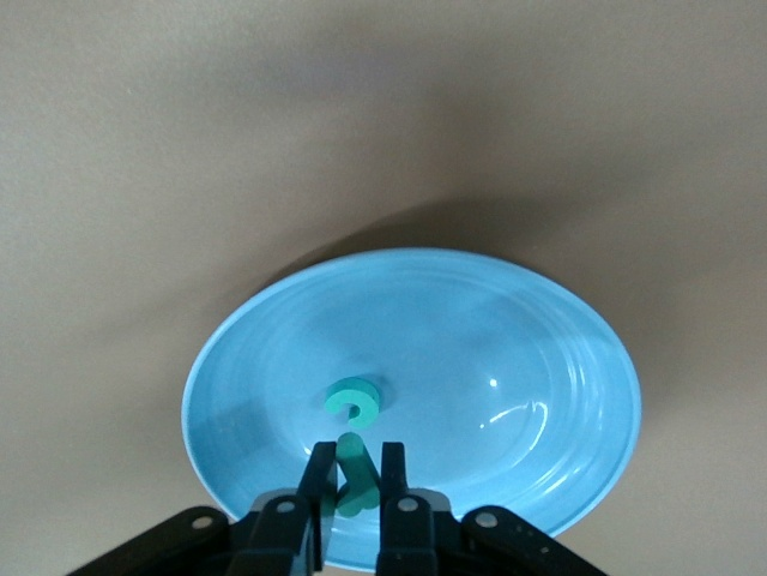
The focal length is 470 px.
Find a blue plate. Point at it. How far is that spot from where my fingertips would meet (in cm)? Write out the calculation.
Where the fingertips would meet: at (358, 469), depth ≈ 16.4 cm
Blue plate: at (507, 383), depth ≈ 20.8 cm
Forward = object depth − fingertip depth = 20.8 − 16.4 = 4.4 cm
Right of the fingertips ≈ 6.4 cm
Down from the fingertips ≈ -2.2 cm
Total distance = √(forward² + right² + down²) = √(4.4² + 6.4² + (-2.2)²) = 8.1 cm
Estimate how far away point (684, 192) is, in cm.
17.1
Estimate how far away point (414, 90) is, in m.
0.152
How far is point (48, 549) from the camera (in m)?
0.278
